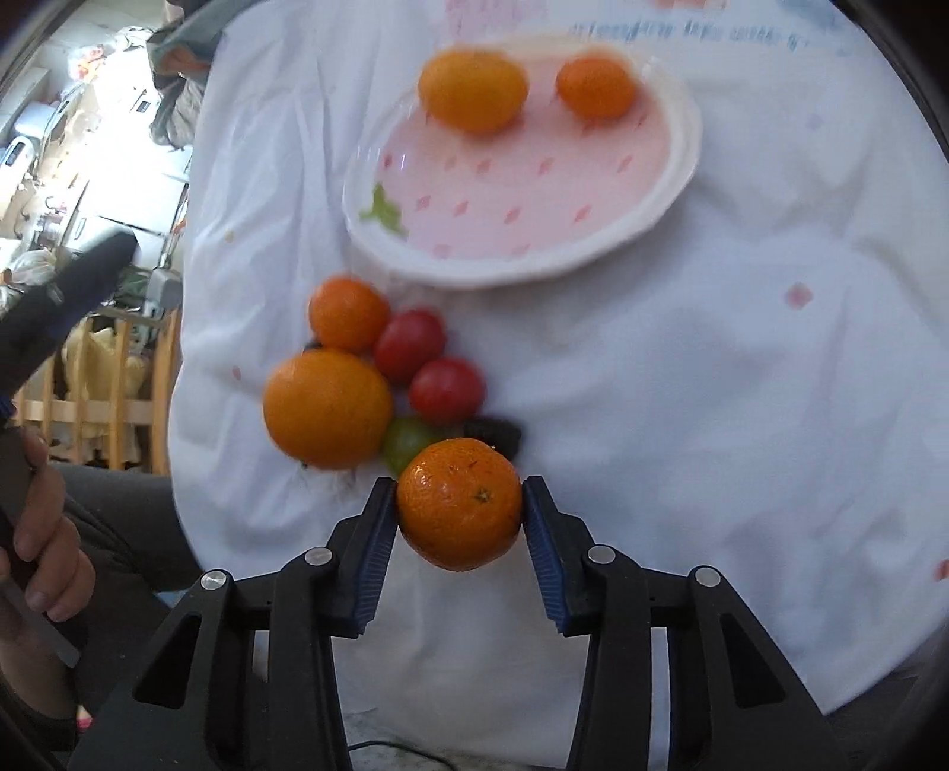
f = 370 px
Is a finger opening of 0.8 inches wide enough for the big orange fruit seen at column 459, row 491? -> nope
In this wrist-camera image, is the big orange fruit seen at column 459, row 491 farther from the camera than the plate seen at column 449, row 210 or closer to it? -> closer
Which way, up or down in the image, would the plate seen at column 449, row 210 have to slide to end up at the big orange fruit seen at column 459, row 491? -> down
